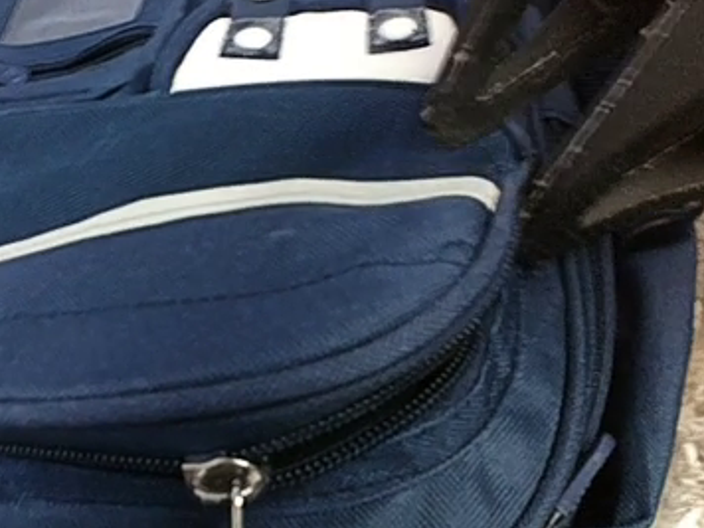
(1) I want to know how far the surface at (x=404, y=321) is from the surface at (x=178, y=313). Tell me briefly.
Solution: Looks like 0.042 m.
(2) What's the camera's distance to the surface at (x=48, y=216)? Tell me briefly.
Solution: It's 0.175 m away.
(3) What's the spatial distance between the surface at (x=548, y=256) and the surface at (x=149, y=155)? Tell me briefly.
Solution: Close to 0.117 m.
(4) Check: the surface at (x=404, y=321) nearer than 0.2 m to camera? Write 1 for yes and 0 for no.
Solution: 1
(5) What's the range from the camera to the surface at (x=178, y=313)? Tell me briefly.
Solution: Its depth is about 0.123 m.
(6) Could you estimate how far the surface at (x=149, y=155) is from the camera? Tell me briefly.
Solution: About 0.192 m from the camera.
